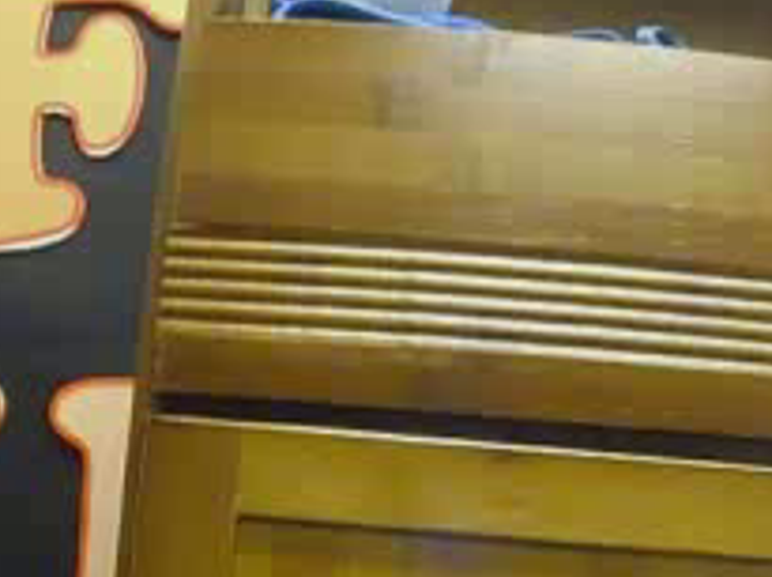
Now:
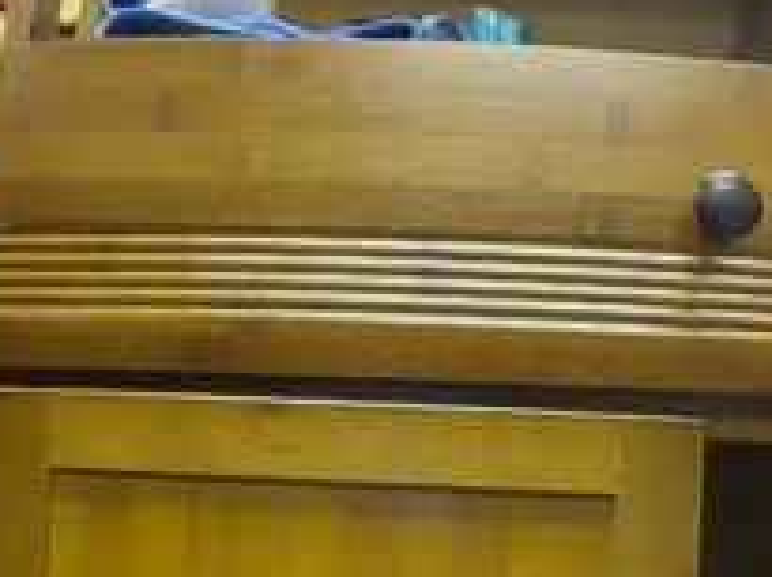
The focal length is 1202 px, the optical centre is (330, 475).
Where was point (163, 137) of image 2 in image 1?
[384, 137]
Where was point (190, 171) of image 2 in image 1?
[414, 178]
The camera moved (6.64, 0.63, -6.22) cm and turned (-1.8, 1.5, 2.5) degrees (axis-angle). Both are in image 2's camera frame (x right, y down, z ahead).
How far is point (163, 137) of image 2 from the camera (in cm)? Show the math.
Same point in image 1: (384, 137)
Lens distortion: too large to triangulate
Depth ~ 45.1 cm
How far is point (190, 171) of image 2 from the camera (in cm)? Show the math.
Same point in image 1: (414, 178)
Lens distortion: too large to triangulate
Depth ~ 44.9 cm
